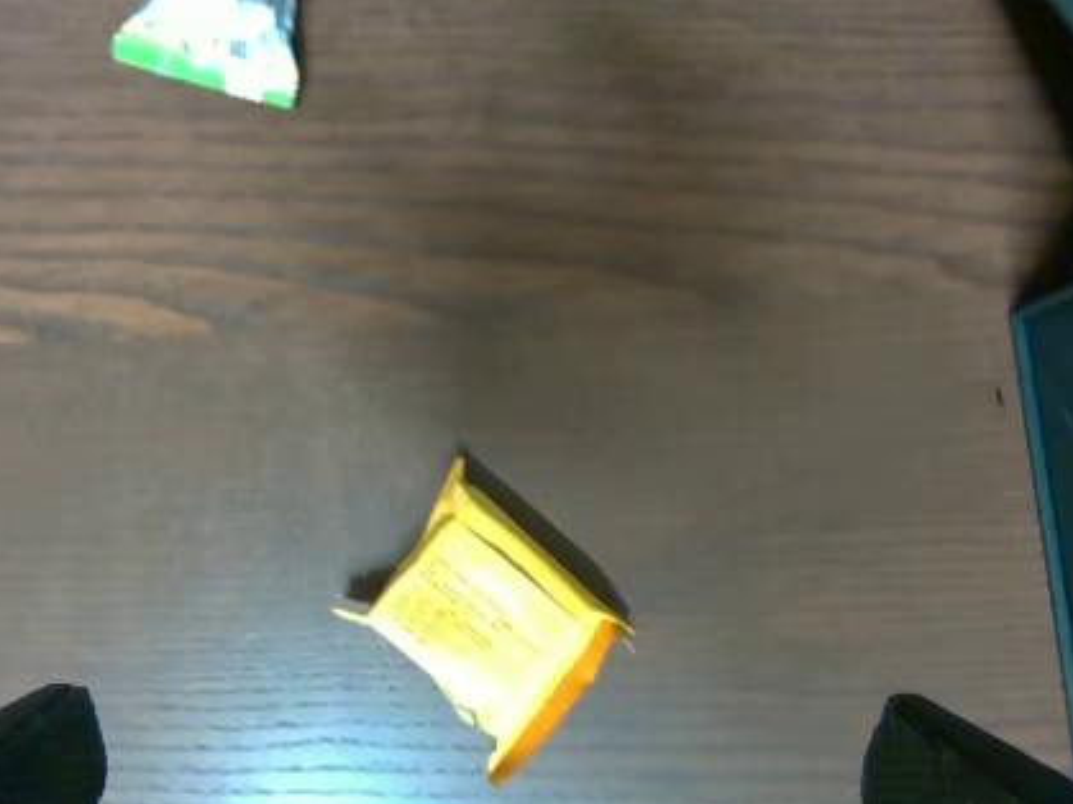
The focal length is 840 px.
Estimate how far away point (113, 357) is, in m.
0.272
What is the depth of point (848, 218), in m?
0.275
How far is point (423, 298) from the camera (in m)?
0.273
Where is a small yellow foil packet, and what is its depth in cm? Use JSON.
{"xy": [485, 613], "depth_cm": 23.6}
